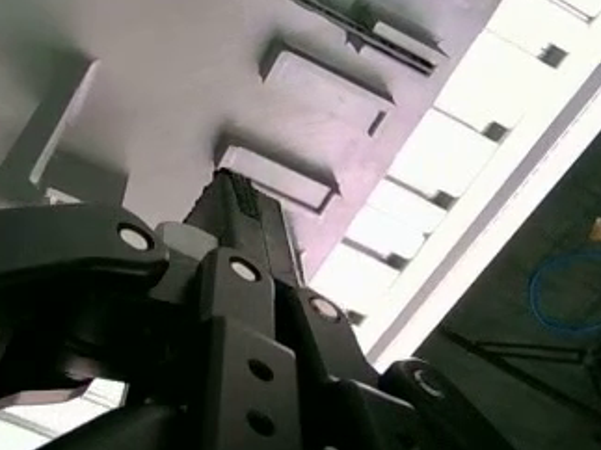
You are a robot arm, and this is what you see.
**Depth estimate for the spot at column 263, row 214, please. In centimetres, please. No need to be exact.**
16 centimeters

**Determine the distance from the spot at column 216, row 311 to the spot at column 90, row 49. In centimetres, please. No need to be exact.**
24 centimeters

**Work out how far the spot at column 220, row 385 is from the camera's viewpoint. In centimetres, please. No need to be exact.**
9 centimeters

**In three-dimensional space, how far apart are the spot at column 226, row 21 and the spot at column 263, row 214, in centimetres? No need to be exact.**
18 centimeters

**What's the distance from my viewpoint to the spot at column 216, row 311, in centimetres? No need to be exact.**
11 centimeters

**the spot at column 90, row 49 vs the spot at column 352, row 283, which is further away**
the spot at column 352, row 283

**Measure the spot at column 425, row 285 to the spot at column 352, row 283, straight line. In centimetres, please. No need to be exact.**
4 centimeters

